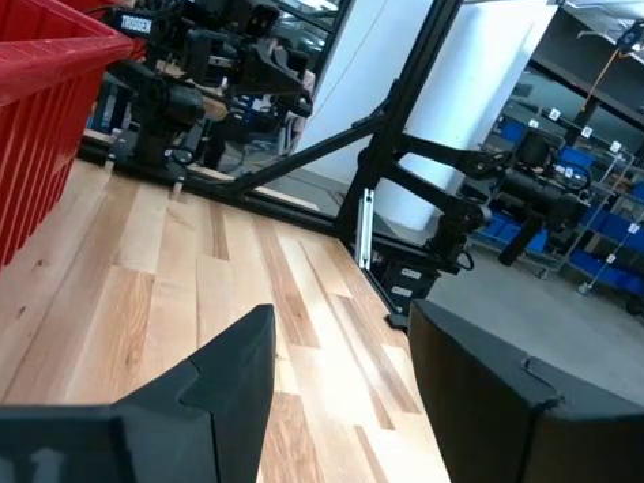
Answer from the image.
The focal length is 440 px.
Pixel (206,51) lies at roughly fifty-one centimetres from the camera.
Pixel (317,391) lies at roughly thirty-nine centimetres from the camera.
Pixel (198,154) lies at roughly eighty-one centimetres from the camera.
